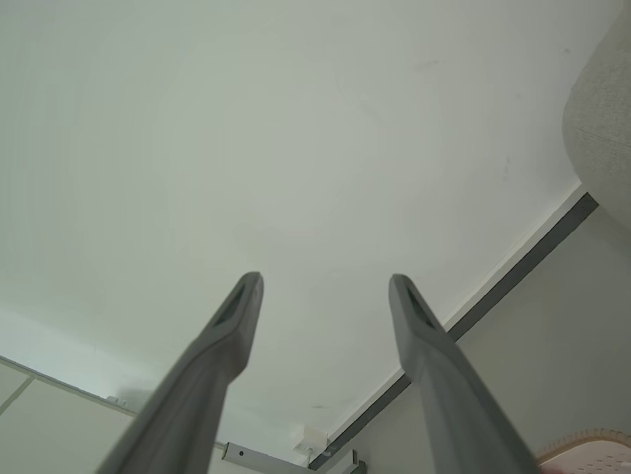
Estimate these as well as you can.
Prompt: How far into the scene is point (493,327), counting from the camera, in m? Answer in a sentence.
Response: From the lens, point (493,327) is about 0.690m away.

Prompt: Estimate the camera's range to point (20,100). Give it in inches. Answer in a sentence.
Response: From the lens, point (20,100) is about 24.5in away.

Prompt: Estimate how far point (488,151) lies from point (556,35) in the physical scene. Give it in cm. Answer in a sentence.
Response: Between point (556,35) and point (488,151), the distance is 19.2cm.

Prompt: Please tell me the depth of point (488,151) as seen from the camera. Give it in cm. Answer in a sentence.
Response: The range from the camera to point (488,151) is 57.4cm.

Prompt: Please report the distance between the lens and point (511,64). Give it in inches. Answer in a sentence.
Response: The camera sees point (511,64) at a depth of 20.1in.

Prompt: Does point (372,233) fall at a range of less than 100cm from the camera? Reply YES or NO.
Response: YES

